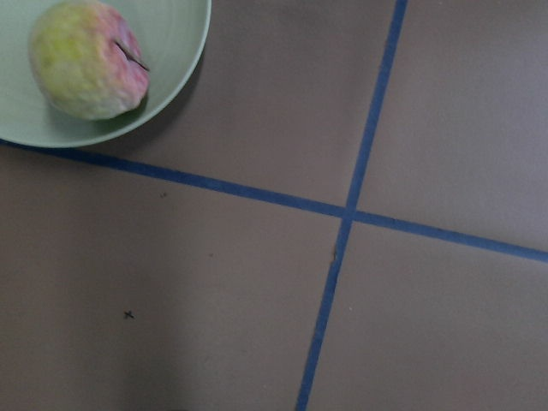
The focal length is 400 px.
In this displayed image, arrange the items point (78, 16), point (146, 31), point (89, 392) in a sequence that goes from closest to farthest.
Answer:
point (78, 16) → point (146, 31) → point (89, 392)

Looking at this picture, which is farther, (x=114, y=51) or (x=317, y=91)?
(x=317, y=91)

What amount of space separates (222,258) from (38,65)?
193 mm

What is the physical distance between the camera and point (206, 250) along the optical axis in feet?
1.114

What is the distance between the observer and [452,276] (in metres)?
0.367

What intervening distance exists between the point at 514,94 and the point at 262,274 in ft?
0.923

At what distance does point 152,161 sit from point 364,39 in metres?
0.208

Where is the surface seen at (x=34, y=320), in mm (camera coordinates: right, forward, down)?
(-200, 328, 97)

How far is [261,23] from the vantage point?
33.1 centimetres

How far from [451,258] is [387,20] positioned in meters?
0.220

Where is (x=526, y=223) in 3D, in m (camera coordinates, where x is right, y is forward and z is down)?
(0.236, 0.372, 0.018)

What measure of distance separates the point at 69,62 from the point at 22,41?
9.7 cm

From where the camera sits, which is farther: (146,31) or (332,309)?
(332,309)

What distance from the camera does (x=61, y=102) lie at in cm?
25.9

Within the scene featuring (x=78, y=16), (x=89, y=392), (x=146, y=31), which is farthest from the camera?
(x=89, y=392)

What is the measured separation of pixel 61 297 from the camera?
1.079ft

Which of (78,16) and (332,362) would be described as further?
(332,362)

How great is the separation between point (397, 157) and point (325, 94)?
0.085 metres

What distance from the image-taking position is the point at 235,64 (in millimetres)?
331

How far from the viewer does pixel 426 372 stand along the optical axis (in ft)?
1.219

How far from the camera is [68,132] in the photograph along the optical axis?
11.72 inches

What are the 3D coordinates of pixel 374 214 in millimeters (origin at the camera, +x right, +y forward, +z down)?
(89, 354, 9)

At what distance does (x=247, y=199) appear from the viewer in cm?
34.0
